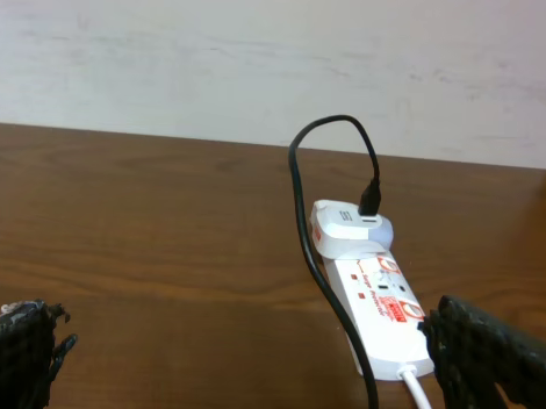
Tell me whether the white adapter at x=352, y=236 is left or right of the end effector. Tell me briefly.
Right, as far as I can tell.

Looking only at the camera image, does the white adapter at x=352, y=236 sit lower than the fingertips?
No.

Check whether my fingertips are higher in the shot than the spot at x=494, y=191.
No.

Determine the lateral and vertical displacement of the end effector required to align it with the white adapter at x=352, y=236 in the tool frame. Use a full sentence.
The gripper should go 10.5 cm to the right and 10.2 cm down.

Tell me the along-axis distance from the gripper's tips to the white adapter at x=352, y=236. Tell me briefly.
About 22.4 cm along the axis.

